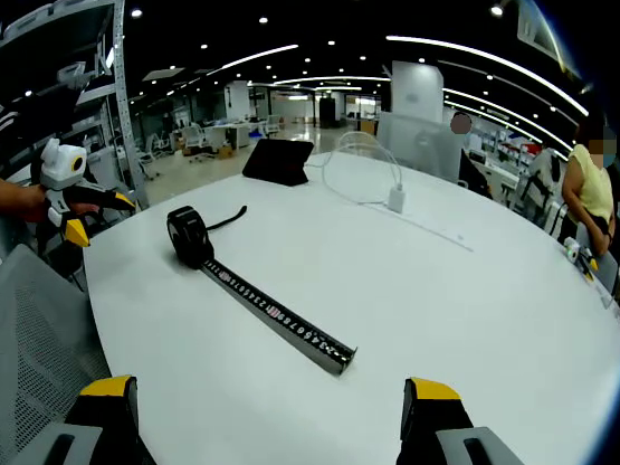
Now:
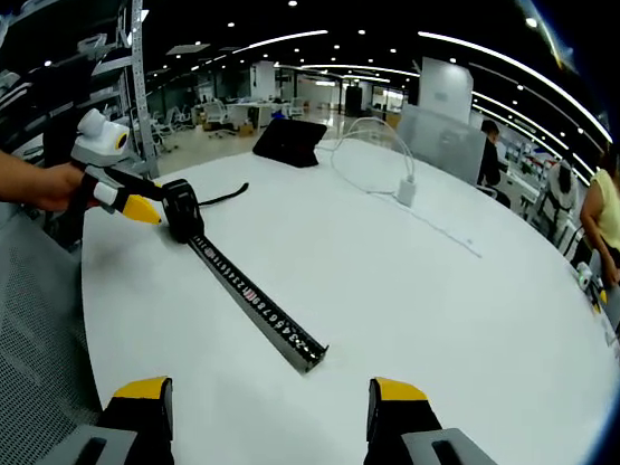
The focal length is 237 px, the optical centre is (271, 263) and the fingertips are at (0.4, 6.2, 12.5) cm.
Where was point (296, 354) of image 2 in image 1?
[329, 359]
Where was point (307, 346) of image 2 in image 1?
[337, 350]
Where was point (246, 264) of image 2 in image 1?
[258, 281]
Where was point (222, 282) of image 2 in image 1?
[243, 302]
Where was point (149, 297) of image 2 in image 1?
[167, 322]
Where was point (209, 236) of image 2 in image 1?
[220, 260]
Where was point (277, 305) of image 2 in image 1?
[302, 318]
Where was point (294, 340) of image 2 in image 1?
[324, 347]
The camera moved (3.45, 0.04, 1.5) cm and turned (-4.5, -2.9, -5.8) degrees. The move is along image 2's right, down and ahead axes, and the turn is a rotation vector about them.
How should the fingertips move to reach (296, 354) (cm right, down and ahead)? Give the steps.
Match in image 1: (329, 359)
Lens distortion: too large to triangulate
Estimated depth ≈ 19.8 cm
Right of the camera ≈ 2.3 cm
Down from the camera ≈ 8.1 cm
Offset = (right, down, depth) - fingertips = (2.3, 8.1, 19.8) - (0.4, 6.2, 12.5) = (1.9, 1.9, 7.3) cm
Between the fingers? no
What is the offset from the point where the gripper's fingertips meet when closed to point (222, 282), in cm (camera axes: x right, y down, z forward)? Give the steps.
Match in image 1: (243, 302)
Lens distortion: small
With the camera's turn undone = (243, 302) rotated by (4.5, 2.9, 5.8) degrees = (252, 281)
Disparity in x = 252 - 222 = 30 px
Pixels from centre = 252 - 271 = -19 px
Depth = (focal length · move right - pixels from centre · move ahead) / disparity = (237 · 3.45 - (-19) · 1.5) / 30 = (817.65 - (-28.5)) / 30 = 846.15 / 30 = 28.2 cm
Right of the camera = (x - centre x) · depth / focal length = (222 - 271) · 28.2 / 237 = -5.8 cm
Down from the camera = (y - centre y) · depth / focal length = (282 - 263) · 28.2 / 237 = 2.3 cm
Offset = (right, down, depth) - fingertips = (-5.8, 2.3, 28.2) - (0.4, 6.2, 12.5) = (-6.2, -3.9, 15.7) cm
Between the fingers? no
